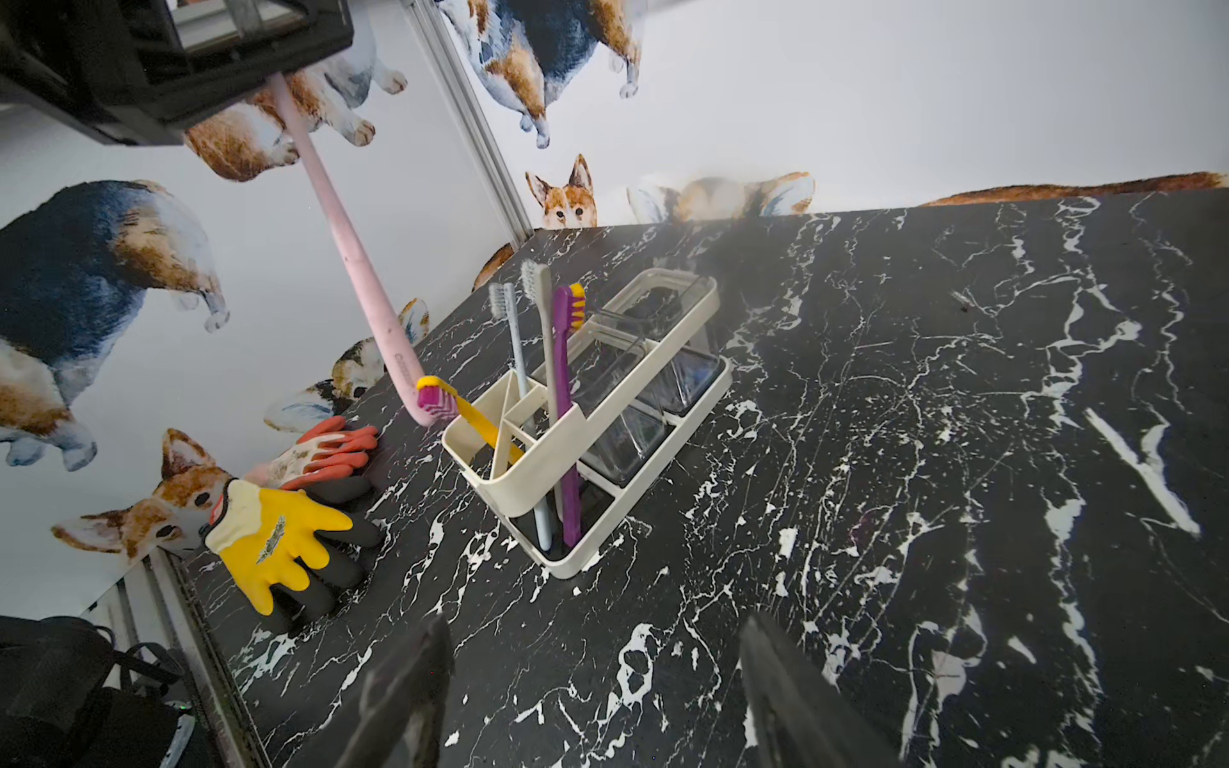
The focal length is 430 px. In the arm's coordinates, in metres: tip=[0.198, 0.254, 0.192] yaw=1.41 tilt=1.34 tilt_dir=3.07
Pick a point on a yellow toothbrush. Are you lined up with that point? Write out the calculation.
Yellow toothbrush: at (476, 418)
Going straight down, the gripper lands: below the picture
Offset right in the picture ≈ -0.102 m
Offset up in the picture ≈ 0.152 m
Picture right, in the arm's axes = (cos(yaw), sin(yaw)) = (cos(1.41), sin(1.41)) = (0.160, 0.987)
Picture up, in the arm's axes = (-sin(yaw), cos(yaw)) = (-0.987, 0.160)
Move = offset right × picture right + offset up × picture up = -0.102 × (0.160, 0.987) + 0.152 × (-0.987, 0.160) = (-0.166, -0.076) m
New position = tip + move = (0.198, 0.254) + (-0.166, -0.076) = (0.032, 0.178) m
Distance to move = √((-0.166)² + (-0.076)²) = 0.183 m
Lined up (within 0.02 m)? 0.183 ≥ 0.02, so no
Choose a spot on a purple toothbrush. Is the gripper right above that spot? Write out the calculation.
Purple toothbrush: at (561, 352)
Going straight down, the gripper lands: below the picture
Offset right in the picture ≈ -0.038 m
Offset up in the picture ≈ 0.165 m
Picture right, in the arm's axes = (cos(yaw), sin(yaw)) = (cos(1.41), sin(1.41)) = (0.160, 0.987)
Picture up, in the arm's axes = (-sin(yaw), cos(yaw)) = (-0.987, 0.160)
Move = offset right × picture right + offset up × picture up = -0.038 × (0.160, 0.987) + 0.165 × (-0.987, 0.160) = (-0.169, -0.011) m
New position = tip + move = (0.198, 0.254) + (-0.169, -0.011) = (0.029, 0.243) m
Distance to move = √((-0.169)² + (-0.011)²) = 0.169 m
Lined up (within 0.02 m)? 0.169 ≥ 0.02, so no
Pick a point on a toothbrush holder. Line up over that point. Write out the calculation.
Toothbrush holder: at (525, 481)
Going straight down, the gripper lands: below the picture
Offset right in the picture ≈ -0.079 m
Offset up in the picture ≈ 0.124 m
Picture right, in the arm's axes = (cos(yaw), sin(yaw)) = (cos(1.41), sin(1.41)) = (0.160, 0.987)
Picture up, in the arm's axes = (-sin(yaw), cos(yaw)) = (-0.987, 0.160)
Move = offset right × picture right + offset up × picture up = -0.079 × (0.160, 0.987) + 0.124 × (-0.987, 0.160) = (-0.135, -0.058) m
New position = tip + move = (0.198, 0.254) + (-0.135, -0.058) = (0.063, 0.196) m
Distance to move = √((-0.135)² + (-0.058)²) = 0.147 m
Already lined up (within 0.02 m)? 0.147 ≥ 0.02, so no
